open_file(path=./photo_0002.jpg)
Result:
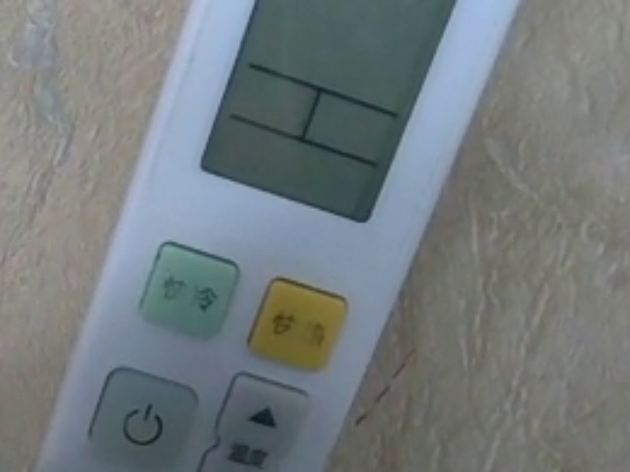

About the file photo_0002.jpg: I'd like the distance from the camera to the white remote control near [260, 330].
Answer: Roughly 129 mm.
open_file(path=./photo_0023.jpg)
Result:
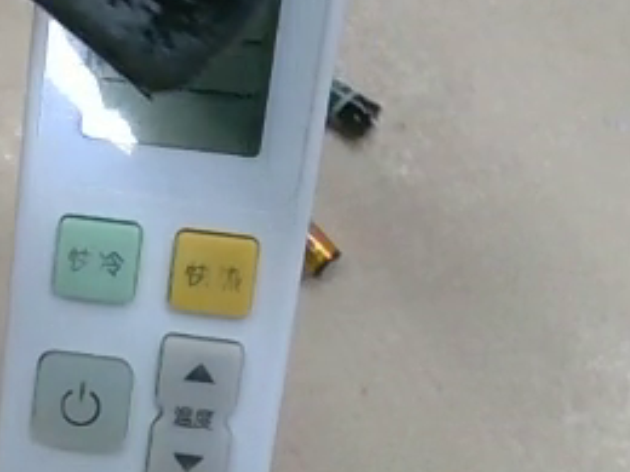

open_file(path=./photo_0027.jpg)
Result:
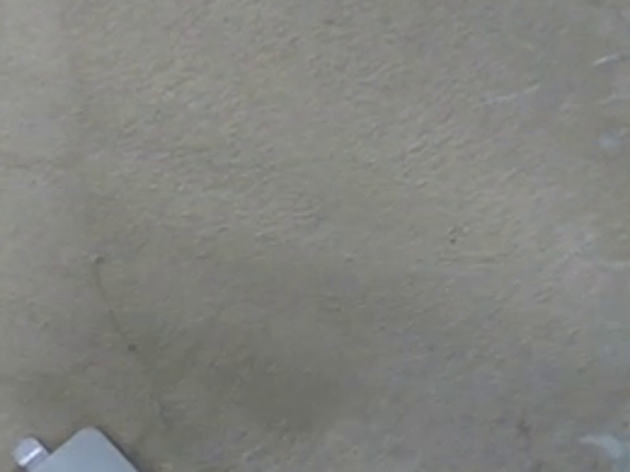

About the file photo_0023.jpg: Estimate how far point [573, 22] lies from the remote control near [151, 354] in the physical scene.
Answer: Roughly 242 mm.
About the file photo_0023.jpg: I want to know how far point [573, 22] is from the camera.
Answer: Roughly 334 mm.
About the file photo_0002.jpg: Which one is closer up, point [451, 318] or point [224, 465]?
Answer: Point [224, 465].
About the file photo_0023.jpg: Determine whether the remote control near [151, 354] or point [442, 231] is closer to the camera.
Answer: The remote control near [151, 354].
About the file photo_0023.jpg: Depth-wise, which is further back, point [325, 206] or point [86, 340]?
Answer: Point [325, 206].
